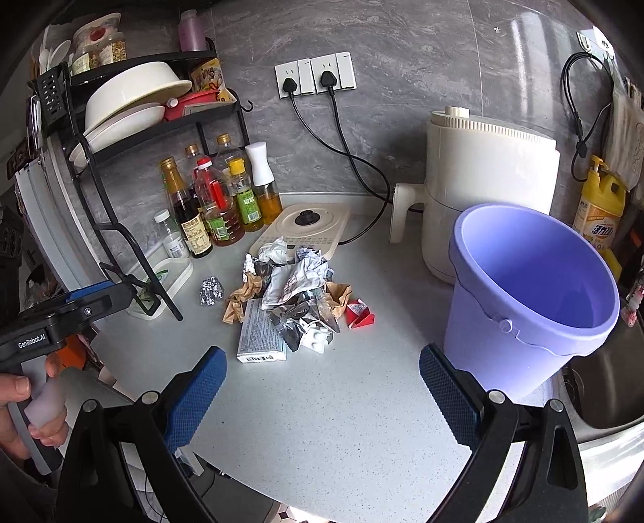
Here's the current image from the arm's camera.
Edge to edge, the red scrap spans 0.036 m.
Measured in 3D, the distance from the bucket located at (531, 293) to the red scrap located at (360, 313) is 0.248 m.
